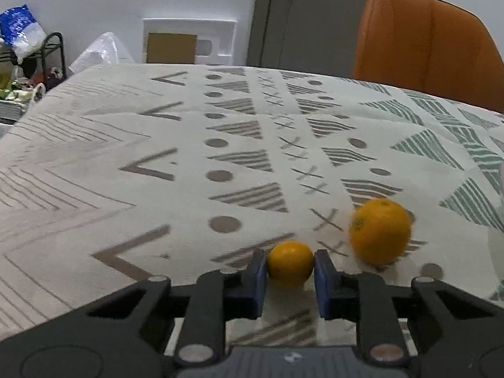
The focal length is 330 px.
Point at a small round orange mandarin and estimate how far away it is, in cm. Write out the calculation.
Pixel: (291, 263)
Edge pixels: (290, 240), (290, 287)
Apparent span = 287 - 240 = 47 px
True span ~ 2.1 cm
Distance from the camera = focal length * true span / apparent span = 330 * 2.1 / 47 = 14.7 cm
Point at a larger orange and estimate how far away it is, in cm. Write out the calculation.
Pixel: (379, 237)
Edge pixels: (366, 265), (392, 200)
Apparent span = sqrt((392 - 366)**2 + (265 - 200)**2) = 70 px
True span ~ 4.0 cm
Distance from the camera = focal length * true span / apparent span = 330 * 4.0 / 70 = 18.9 cm
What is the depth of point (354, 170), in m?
0.25
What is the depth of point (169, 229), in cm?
17.5
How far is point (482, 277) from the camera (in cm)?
19.0
